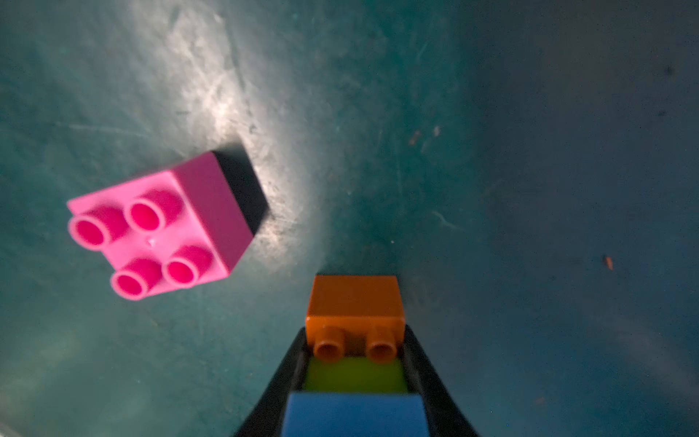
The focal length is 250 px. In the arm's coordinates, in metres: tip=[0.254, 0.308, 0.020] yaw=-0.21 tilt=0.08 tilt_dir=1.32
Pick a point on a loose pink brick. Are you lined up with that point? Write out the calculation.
Loose pink brick: pixel (163, 227)
Where the gripper would land: (359, 330)
Error right in the image ≈ -0.051 m
Error up in the image ≈ 0.057 m
Image right, in the arm's axes = (cos(yaw), sin(yaw)) = (cos(-0.21), sin(-0.21)) = (0.978, -0.208)
Image up, in the arm's axes = (-sin(yaw), cos(yaw)) = (0.208, 0.978)
Move = error right × image right + error up × image up = -0.051 × (0.978, -0.208) + 0.057 × (0.208, 0.978) = (-0.038, 0.066) m
New position = tip + move = (0.254, 0.308) + (-0.038, 0.066) = (0.216, 0.374) m
Length of the move = √((-0.038)² + 0.066²) = 0.076 m
Lined up (within 0.02 m)? 0.076 ≥ 0.02, so no
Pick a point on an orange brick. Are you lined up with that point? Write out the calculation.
Orange brick: pixel (354, 302)
Where the gripper would land: (359, 330)
Error right in the image ≈ -0.004 m
Error up in the image ≈ 0.028 m
Image right, in the arm's axes = (cos(yaw), sin(yaw)) = (cos(-0.21), sin(-0.21)) = (0.978, -0.208)
Image up, in the arm's axes = (-sin(yaw), cos(yaw)) = (0.208, 0.978)
Move = error right × image right + error up × image up = -0.004 × (0.978, -0.208) + 0.028 × (0.208, 0.978) = (0.002, 0.028) m
New position = tip + move = (0.254, 0.308) + (0.002, 0.028) = (0.256, 0.336) m
Length of the move = √(0.002² + 0.028²) = 0.028 m
Lined up (within 0.02 m)? 0.028 ≥ 0.02, so no
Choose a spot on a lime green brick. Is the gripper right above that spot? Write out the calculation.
Lime green brick: pixel (355, 374)
Where the gripper would land: (359, 330)
Error right in the image ≈ -0.003 m
Error up in the image ≈ 0.015 m (measured parallel to the ground, though from here the point appears below the landing spot)
Image right, in the arm's axes = (cos(yaw), sin(yaw)) = (cos(-0.21), sin(-0.21)) = (0.978, -0.208)
Image up, in the arm's axes = (-sin(yaw), cos(yaw)) = (0.208, 0.978)
Move = error right × image right + error up × image up = -0.003 × (0.978, -0.208) + 0.015 × (0.208, 0.978) = (0.000, 0.015) m
New position = tip + move = (0.254, 0.308) + (0.000, 0.015) = (0.254, 0.323) m
Length of the move = √(0.000² + 0.015²) = 0.015 m
Lined up (within 0.02 m)? 0.015 < 0.02, so yes
